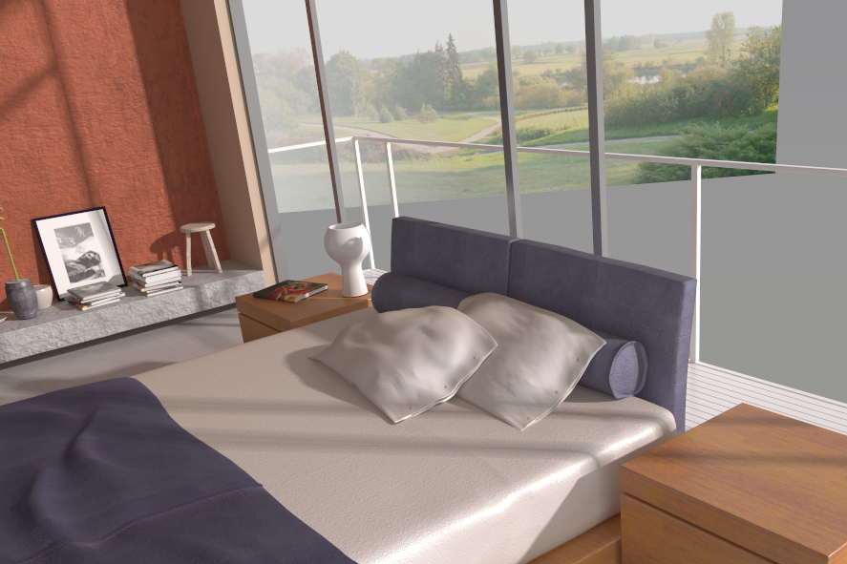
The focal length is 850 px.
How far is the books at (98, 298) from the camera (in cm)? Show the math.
Edges: (65, 298), (123, 296)
Physical size ≈ 38.1 cm
Size in the image = √((123 − 65)² + (298 − 296)²) = 58 px
Depth = focal length × physical size / size in the image = 850 × 38.1 / 58 = 558.4 cm
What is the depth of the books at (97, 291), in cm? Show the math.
Edges: (67, 299), (120, 288)
Physical size ≈ 35.4 cm
Size in the image = √((120 − 67)² + (299 − 288)²) = 54 px
Depth = focal length × physical size / size in the image = 850 × 35.4 / 54 = 557.2 cm
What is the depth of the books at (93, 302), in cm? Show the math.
Edges: (64, 299), (125, 296)
Physical size ≈ 39.9 cm
Size in the image = √((125 − 64)² + (299 − 296)²) = 61 px
Depth = focal length × physical size / size in the image = 850 × 39.9 / 61 = 556.0 cm
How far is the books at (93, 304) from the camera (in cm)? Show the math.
Edges: (75, 307), (120, 301)
Physical size ≈ 29.8 cm
Size in the image = √((120 − 75)² + (307 − 301)²) = 45 px
Depth = focal length × physical size / size in the image = 850 × 29.8 / 45 = 562.9 cm
